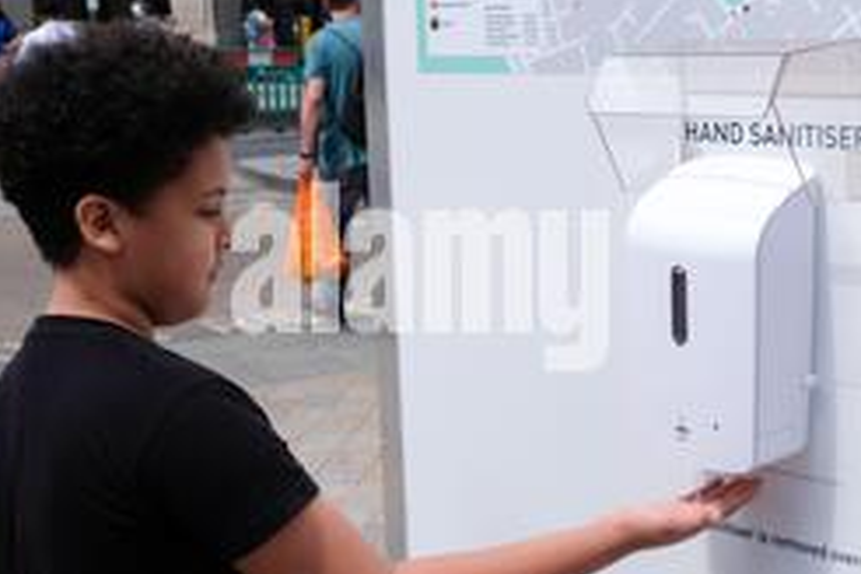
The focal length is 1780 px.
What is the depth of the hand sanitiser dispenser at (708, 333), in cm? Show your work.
Endpoints: (720, 153), (720, 475)
Actual size: about 36.0 cm
Size in pixels = 475 - 153 = 322 px
Distance from the camera = focal length * actual size / size in pixels = 1780 * 36.0 / 322 = 199.0 cm
